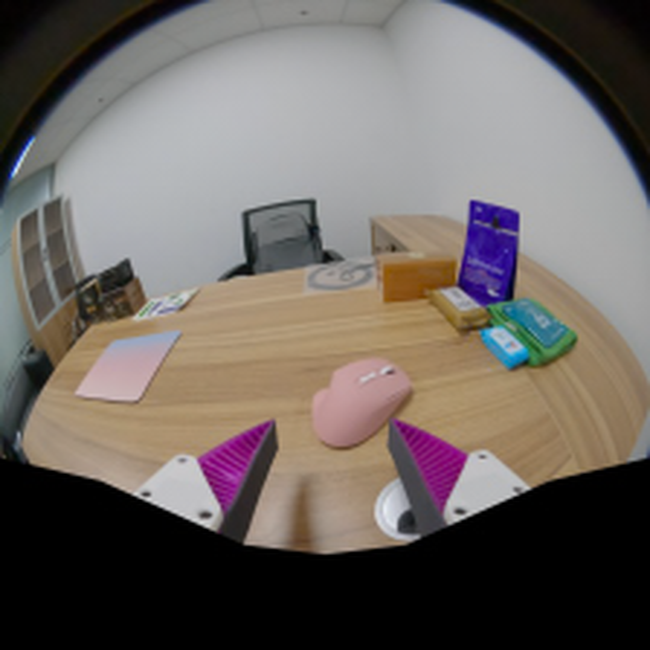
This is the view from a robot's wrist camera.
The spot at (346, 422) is 0.9 inches above the table.
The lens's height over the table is 8.9 inches.
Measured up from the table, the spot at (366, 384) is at 1.6 inches.
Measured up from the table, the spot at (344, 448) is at 0.0 inches.
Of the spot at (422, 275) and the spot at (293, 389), the spot at (422, 275) is higher.
